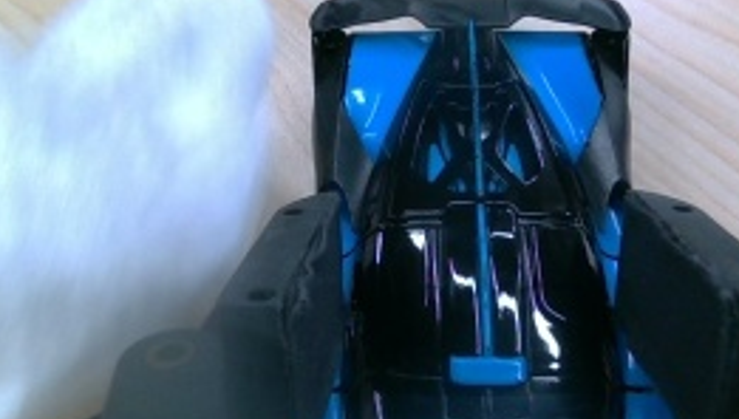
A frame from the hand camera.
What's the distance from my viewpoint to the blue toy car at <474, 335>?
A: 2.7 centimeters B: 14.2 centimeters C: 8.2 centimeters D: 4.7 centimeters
C: 8.2 centimeters
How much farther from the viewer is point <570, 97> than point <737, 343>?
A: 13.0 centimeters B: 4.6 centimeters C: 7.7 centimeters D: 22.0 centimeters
B: 4.6 centimeters
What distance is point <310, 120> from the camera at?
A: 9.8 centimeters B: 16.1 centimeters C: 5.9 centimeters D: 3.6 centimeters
B: 16.1 centimeters
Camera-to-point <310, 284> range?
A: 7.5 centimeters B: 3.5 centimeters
A: 7.5 centimeters
